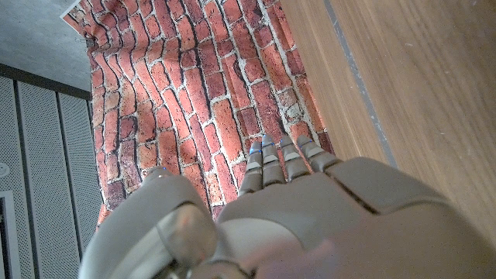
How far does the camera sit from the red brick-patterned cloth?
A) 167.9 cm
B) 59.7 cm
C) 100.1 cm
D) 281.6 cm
B)
